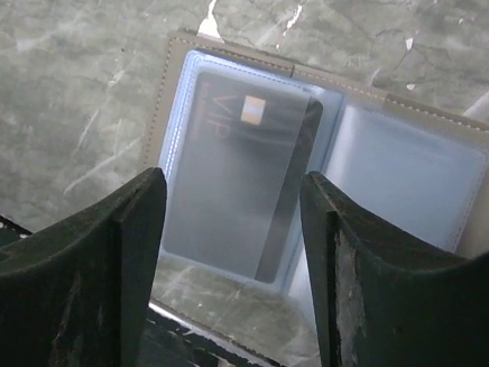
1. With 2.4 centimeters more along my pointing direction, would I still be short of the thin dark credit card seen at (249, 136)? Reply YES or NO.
YES
